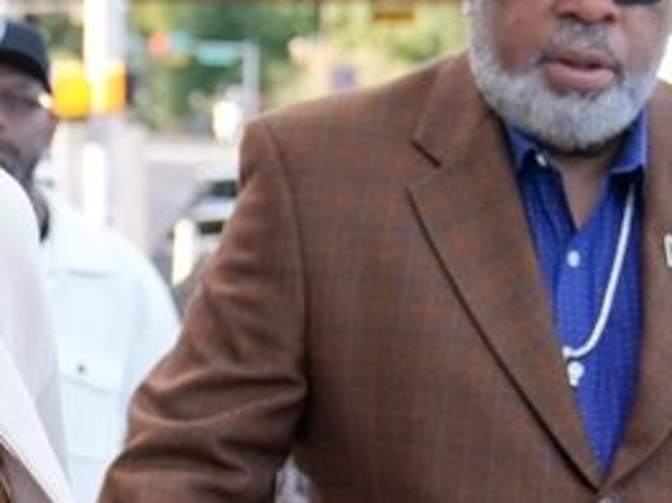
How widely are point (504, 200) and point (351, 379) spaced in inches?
12.7

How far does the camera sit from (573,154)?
352 cm

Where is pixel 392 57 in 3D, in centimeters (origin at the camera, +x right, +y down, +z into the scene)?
(163, -567, 7412)

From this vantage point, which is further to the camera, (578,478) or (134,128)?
(134,128)

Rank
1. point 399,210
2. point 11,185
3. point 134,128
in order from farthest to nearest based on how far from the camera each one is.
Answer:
point 134,128, point 399,210, point 11,185

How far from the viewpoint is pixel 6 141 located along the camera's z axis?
19.3ft

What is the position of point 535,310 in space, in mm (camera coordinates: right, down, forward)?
(262, 78, 3352)

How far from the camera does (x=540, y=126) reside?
3475 millimetres

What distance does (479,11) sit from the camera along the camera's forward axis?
362 centimetres

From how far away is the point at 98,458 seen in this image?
210 inches

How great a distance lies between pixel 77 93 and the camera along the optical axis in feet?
60.8

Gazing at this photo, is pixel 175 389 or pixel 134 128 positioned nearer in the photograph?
pixel 175 389

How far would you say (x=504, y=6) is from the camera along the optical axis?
11.7 feet

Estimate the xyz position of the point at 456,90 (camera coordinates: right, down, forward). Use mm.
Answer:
(171, -230, 3634)

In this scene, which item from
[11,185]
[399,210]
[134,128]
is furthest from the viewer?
[134,128]

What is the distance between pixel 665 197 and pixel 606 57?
208 mm

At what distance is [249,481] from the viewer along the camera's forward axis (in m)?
3.48

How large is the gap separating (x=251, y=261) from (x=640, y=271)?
0.53 metres

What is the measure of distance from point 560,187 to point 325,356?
408mm

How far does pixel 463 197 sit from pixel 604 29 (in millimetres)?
299

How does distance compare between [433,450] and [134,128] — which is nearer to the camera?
[433,450]

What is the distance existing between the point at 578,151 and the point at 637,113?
96 mm

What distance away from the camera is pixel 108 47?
62.8ft
